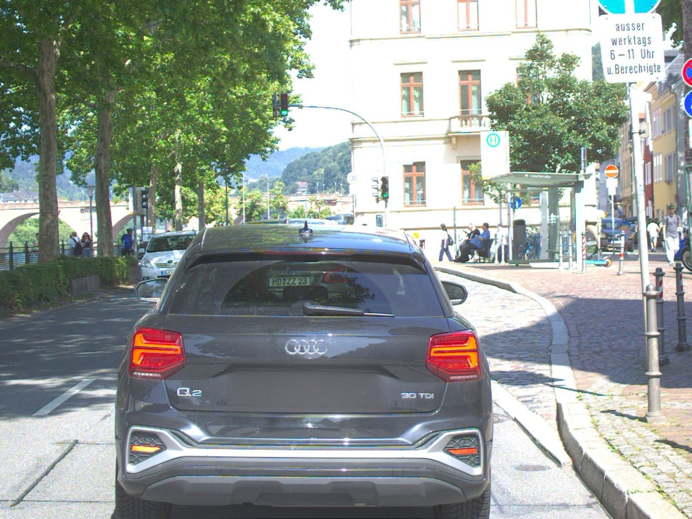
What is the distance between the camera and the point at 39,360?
17.4 meters

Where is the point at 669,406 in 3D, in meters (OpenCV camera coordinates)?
(2.28, 1.03, 10.48)

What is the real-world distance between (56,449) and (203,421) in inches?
151

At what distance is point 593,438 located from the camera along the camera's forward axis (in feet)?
30.9

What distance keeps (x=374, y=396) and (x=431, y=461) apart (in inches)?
16.8

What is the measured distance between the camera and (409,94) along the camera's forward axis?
6896cm

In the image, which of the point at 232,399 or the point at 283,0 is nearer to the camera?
the point at 232,399

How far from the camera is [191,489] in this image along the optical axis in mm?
6330

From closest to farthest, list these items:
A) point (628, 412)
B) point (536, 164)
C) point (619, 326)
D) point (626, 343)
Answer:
point (628, 412)
point (626, 343)
point (619, 326)
point (536, 164)

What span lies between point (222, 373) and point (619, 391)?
21.9ft

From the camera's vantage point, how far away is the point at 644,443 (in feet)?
29.4

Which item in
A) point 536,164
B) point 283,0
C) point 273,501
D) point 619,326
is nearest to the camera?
point 273,501

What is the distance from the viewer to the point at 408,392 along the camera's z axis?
650 cm

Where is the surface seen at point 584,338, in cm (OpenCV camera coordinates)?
(279, 92, 1742)

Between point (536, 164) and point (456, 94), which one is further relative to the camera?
point (456, 94)

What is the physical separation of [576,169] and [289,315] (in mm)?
37771

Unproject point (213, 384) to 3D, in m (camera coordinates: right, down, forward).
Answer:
(-0.57, 0.53, 6.32)

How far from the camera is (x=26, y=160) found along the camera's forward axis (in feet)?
158

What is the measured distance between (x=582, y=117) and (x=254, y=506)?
38.6m

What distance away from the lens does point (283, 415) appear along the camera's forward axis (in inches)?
245

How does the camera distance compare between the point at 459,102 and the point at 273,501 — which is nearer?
the point at 273,501

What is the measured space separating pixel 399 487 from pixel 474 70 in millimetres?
63378

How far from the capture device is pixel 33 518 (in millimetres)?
7618
